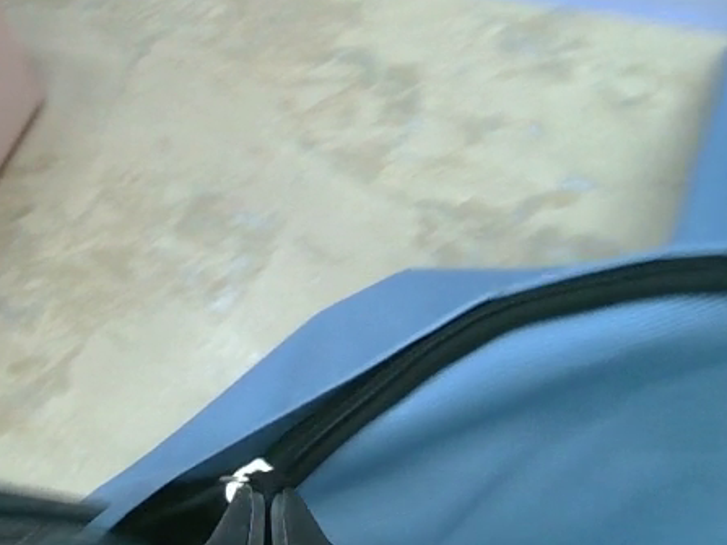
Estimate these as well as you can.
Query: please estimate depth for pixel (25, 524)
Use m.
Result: 0.153 m
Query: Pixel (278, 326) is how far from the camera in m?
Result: 0.429 m
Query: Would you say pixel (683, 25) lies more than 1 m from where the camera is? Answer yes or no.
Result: no
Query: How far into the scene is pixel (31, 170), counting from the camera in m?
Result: 0.500 m
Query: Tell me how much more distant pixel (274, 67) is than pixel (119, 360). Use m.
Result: 0.099 m
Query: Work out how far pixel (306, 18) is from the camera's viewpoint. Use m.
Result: 0.544 m
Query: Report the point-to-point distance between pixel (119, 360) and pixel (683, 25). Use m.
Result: 0.432 m
